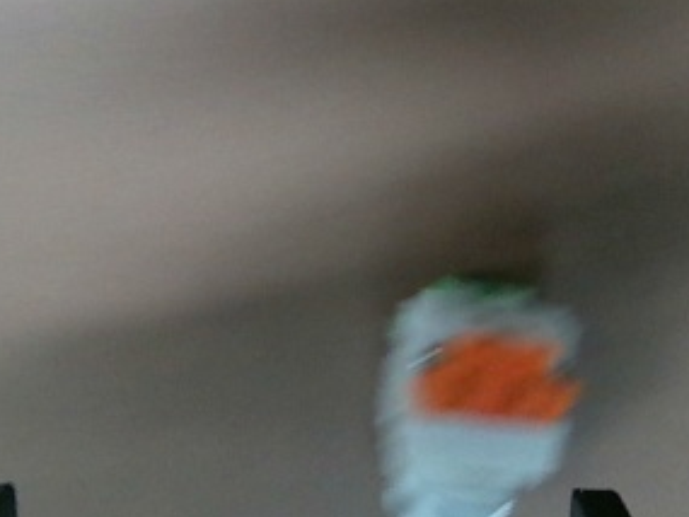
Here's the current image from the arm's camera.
Input: In this picture, how far from the camera is the spot at pixel (467, 85)? (in inches) Roughly is fine. Number only.
Output: 8
Input: how far away is the white orange-marked button located at (477, 416) from the camera in this shot
(in inches) Roughly is fine. Number only.
Output: 8
Input: From this vantage point, how far off is the spot at pixel (194, 324)? (in inches) Roughly is fine. Number only.
Output: 9
Input: Kindly provide the distance between the spot at pixel (467, 85) and the white orange-marked button located at (477, 416). (in inches) Roughly is fine. Number only.
Output: 3
Input: Using depth, how far is the spot at pixel (276, 399) from the spot at pixel (194, 324)? (in inches) Roughly is fine. Number only.
Output: 1
Input: Estimate the camera's range to the spot at pixel (431, 175). (in inches) Roughly is fine. Number only.
Output: 9
Input: Need depth of the spot at pixel (465, 165) from the camera. (in inches) Roughly is fine. Number only.
Output: 9
